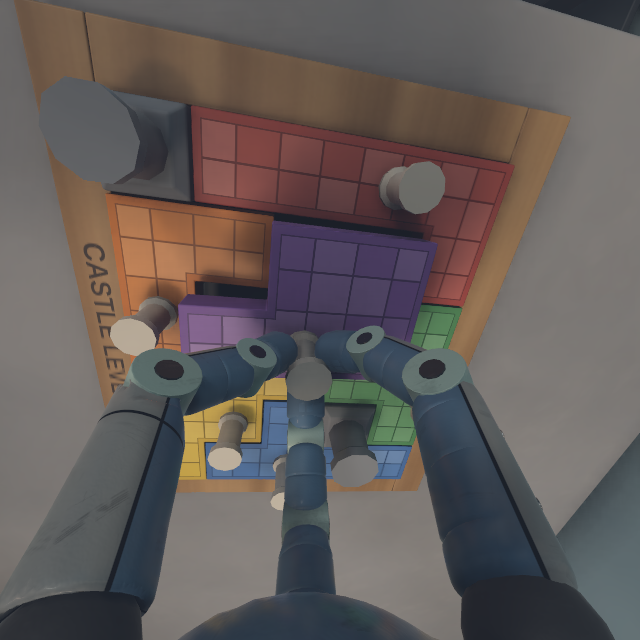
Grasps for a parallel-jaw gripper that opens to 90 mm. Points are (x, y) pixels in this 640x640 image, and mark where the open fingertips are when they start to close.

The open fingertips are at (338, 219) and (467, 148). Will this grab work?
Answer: Yes

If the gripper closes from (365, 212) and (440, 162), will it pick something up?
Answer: Yes

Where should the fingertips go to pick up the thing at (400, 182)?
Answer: [[397, 234], [407, 137]]

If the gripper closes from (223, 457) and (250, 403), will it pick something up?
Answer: Yes

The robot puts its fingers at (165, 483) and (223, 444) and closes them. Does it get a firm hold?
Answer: No

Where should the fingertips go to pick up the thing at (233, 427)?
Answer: [[199, 425], [263, 434]]

